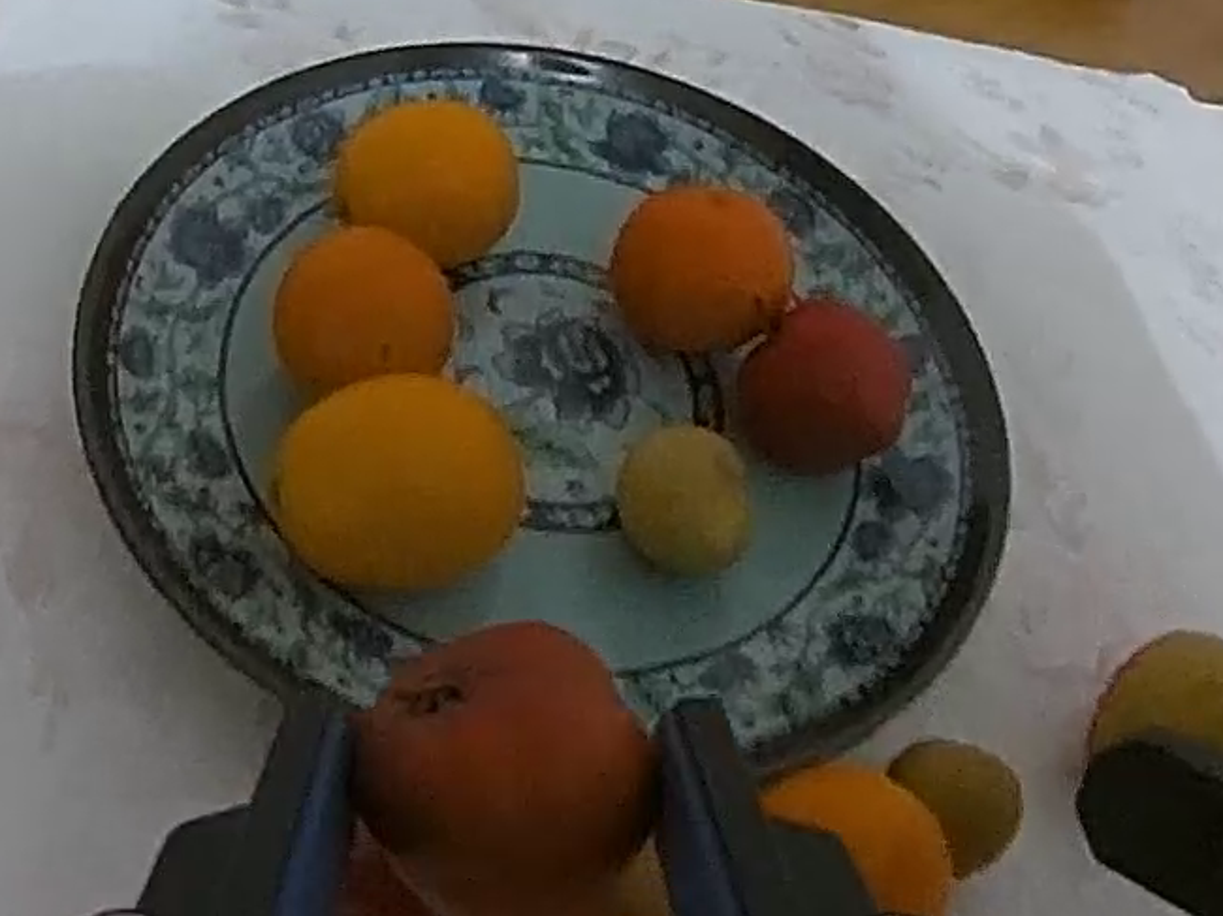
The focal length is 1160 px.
(1) Width of the small brown-green fruit at 683,489 please.
Solution: 2.2cm
(2) What's the yellow-brown fruit at 401,473's width?
Solution: 3.7cm
(3) Depth reading at the yellow-brown fruit at 401,473?
Solution: 16.7cm
